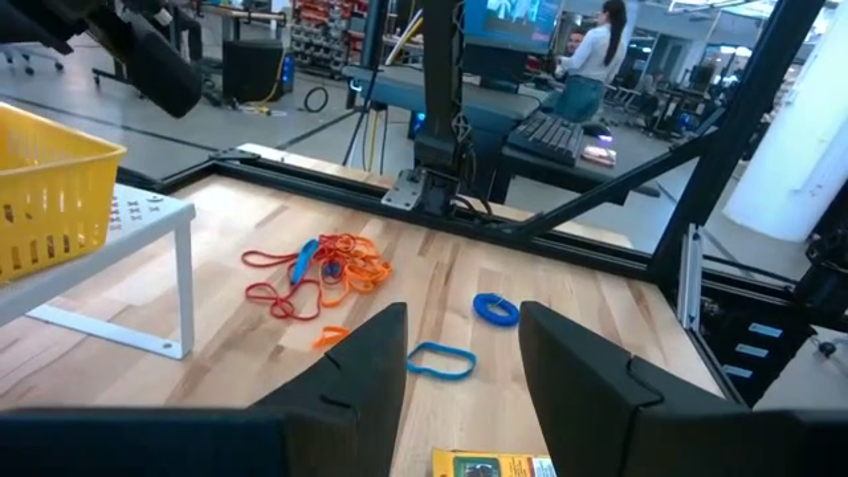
end effector centering move for the yellow basket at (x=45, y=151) ... left: 227 mm, up: 22 mm
fingertip approach offset of the yellow basket ... 146 mm
